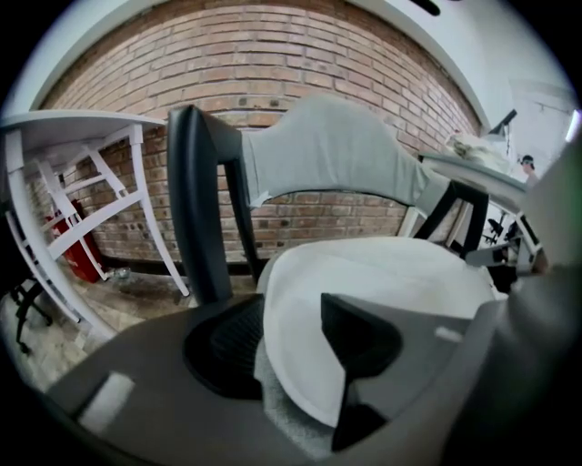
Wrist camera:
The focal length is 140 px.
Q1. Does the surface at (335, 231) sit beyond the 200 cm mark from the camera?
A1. No

